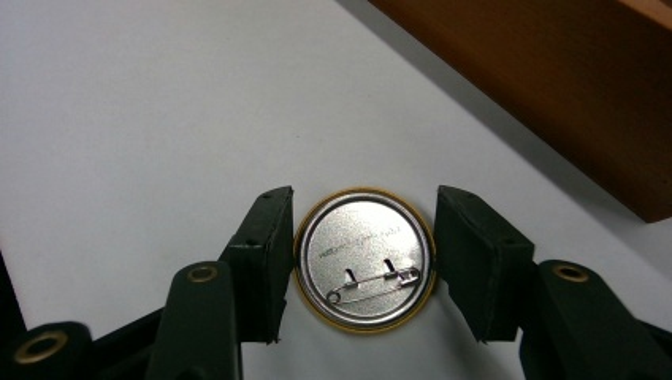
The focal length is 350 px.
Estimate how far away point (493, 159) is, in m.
0.12
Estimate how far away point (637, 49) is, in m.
0.08
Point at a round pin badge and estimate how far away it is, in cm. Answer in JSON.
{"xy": [362, 243], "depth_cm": 9.2}
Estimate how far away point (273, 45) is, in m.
0.15
